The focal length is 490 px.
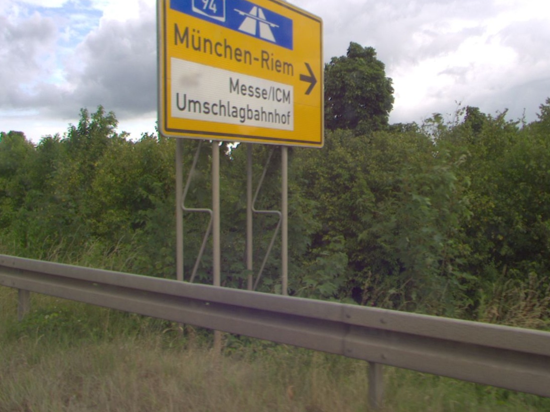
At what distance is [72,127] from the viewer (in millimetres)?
23632

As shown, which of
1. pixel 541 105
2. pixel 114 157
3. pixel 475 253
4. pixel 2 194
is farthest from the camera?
pixel 541 105

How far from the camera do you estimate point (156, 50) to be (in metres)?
4.11

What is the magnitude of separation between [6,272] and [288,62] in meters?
3.62

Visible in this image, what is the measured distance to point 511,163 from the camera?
12828 mm

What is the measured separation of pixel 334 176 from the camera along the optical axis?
623 inches

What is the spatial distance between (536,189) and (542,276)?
2.30 meters

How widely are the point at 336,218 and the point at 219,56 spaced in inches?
394

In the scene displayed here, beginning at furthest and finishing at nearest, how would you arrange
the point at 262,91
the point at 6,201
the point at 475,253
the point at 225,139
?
the point at 6,201 > the point at 475,253 > the point at 262,91 > the point at 225,139

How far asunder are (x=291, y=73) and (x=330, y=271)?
9198mm

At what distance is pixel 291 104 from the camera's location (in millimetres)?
5358

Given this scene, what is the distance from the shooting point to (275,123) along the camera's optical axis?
16.9ft

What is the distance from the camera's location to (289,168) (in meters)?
15.8

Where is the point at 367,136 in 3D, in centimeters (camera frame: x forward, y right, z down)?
(1848, 353, -256)

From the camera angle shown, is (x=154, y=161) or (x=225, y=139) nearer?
(x=225, y=139)

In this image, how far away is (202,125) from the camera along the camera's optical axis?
14.3 ft

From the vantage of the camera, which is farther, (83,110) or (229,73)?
(83,110)

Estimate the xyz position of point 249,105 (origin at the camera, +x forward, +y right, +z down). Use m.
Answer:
(4.82, -0.25, -0.96)

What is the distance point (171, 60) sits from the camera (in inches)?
160

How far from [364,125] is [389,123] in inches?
65.7

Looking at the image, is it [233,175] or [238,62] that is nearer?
[238,62]

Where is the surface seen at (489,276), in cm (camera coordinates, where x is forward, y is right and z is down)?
(1197, 532, 168)

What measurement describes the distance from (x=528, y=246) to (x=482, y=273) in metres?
1.29
